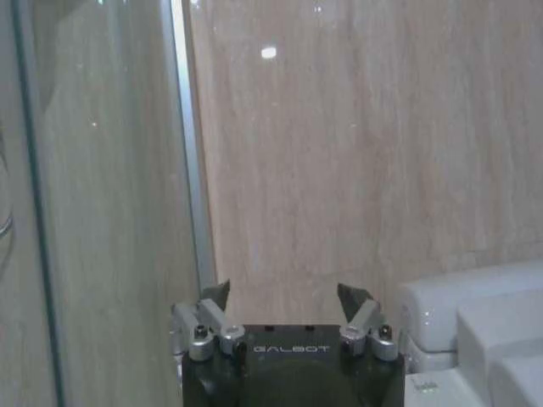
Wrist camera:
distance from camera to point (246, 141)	57.7 cm
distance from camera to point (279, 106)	57.2 cm
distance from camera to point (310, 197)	56.9 cm
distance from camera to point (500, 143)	55.2 cm
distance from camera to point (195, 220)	55.4 cm
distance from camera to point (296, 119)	57.0 cm
